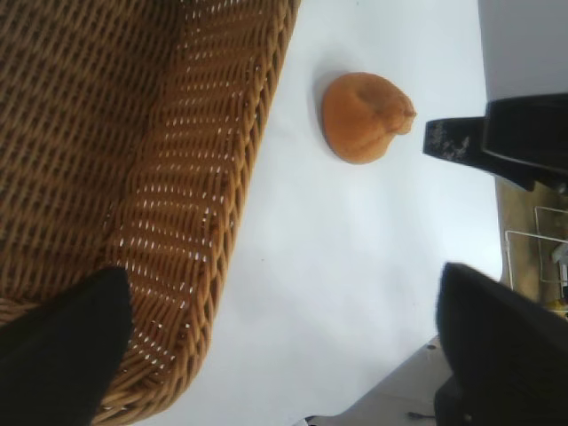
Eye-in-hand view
Operator: Work out how far the spot at pixel [241, 288] is from the camera's viewpoint. Give it in centimeters. Format: JSON
Robot: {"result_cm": 36.3}
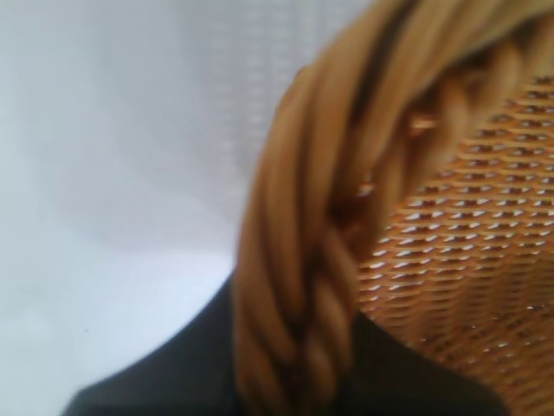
Operator: Work out how far the spot at pixel [339, 344] is from the camera's viewpoint. Give it in centimeters. Format: JSON
Robot: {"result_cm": 7.6}
